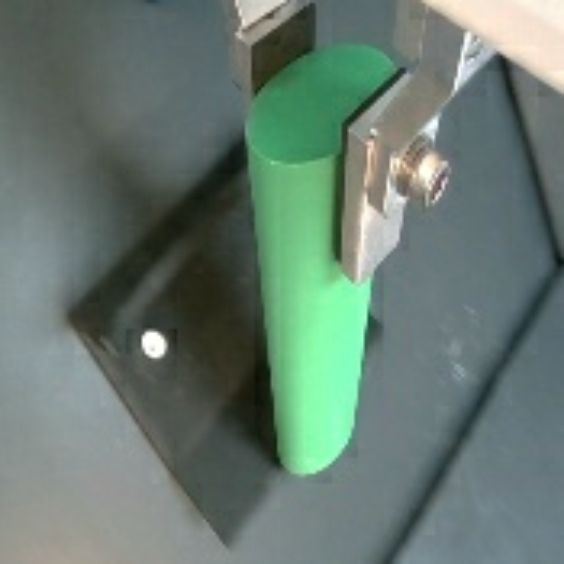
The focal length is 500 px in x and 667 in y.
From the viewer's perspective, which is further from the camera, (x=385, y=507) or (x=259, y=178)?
(x=385, y=507)

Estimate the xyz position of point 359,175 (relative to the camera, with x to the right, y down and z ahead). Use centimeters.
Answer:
(1.7, -1.8, 11.2)

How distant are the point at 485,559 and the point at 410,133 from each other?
0.980 feet

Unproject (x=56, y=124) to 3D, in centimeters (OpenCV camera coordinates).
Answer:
(-9.9, -5.2, 22.4)

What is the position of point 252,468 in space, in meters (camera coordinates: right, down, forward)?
(-0.014, 0.069, 0.246)

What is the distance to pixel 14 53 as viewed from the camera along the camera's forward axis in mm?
215

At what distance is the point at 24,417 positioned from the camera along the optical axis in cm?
22.0

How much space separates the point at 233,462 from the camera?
0.815ft

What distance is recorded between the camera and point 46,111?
0.22 m

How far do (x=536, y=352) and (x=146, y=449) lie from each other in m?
0.30

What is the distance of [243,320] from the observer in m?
0.27

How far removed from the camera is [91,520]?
9.26 inches

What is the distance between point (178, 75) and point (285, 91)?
13.7 centimetres

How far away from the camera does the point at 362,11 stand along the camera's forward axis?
1.023 ft

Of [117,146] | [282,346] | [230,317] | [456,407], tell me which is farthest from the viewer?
[456,407]

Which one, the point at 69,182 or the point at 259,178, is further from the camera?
the point at 69,182

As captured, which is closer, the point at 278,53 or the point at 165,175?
the point at 278,53

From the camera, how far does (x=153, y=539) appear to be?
0.25m

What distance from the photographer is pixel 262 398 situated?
263 mm

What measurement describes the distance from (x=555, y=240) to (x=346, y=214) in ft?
1.21

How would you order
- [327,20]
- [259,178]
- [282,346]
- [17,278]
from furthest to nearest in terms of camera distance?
[327,20]
[17,278]
[282,346]
[259,178]

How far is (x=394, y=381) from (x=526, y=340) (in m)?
0.14

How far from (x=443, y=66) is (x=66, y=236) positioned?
0.18 meters
